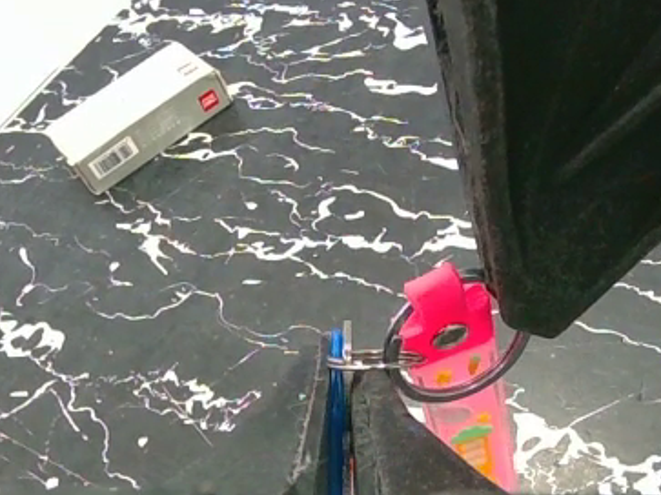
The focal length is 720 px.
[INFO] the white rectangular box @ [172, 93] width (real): 6 cm.
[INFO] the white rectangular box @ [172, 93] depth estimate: 47 cm.
